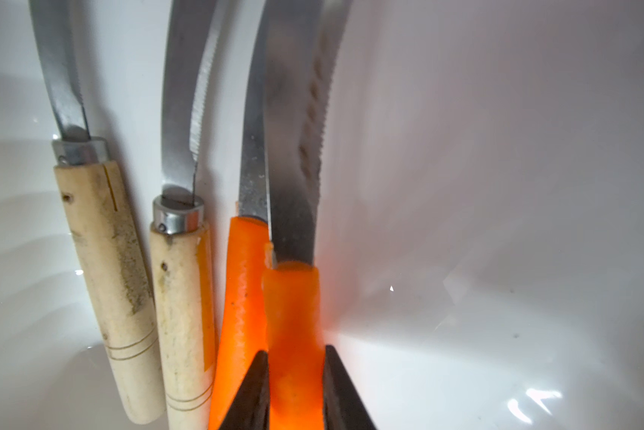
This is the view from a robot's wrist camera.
[request] Do you know how far the fingertips are from the orange handle at pixel (291, 284)?
[reply] 1.5 inches
